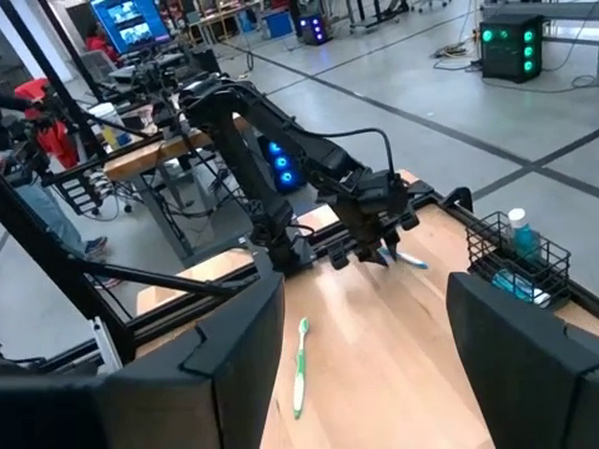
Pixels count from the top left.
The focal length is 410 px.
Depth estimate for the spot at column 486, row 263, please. It's 700 millimeters away.
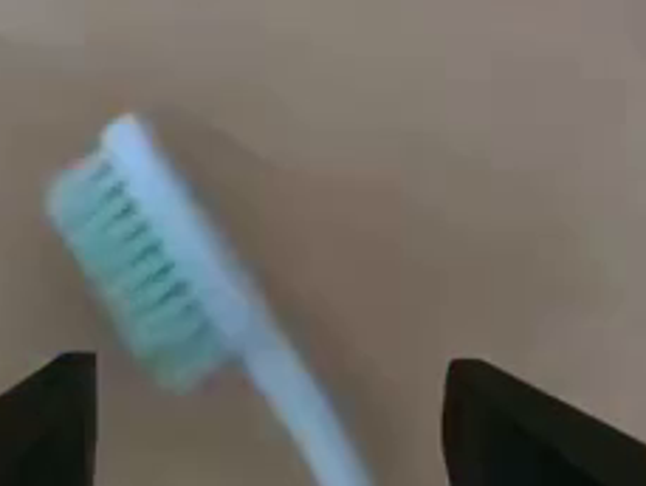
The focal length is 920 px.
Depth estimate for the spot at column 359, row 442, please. It's 126 millimeters away.
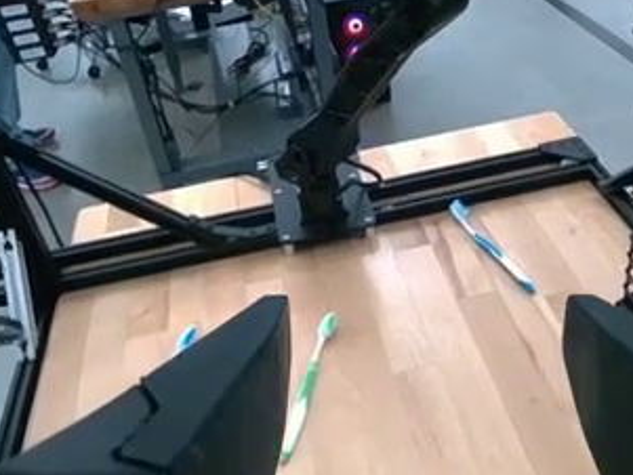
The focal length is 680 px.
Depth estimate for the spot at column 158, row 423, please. It's 66 millimeters away.
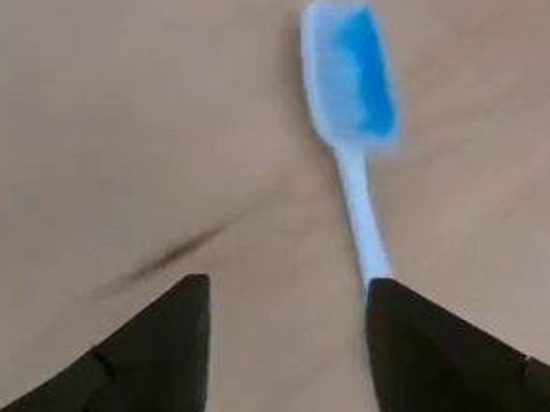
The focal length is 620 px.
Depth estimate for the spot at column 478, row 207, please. It's 160 millimeters away.
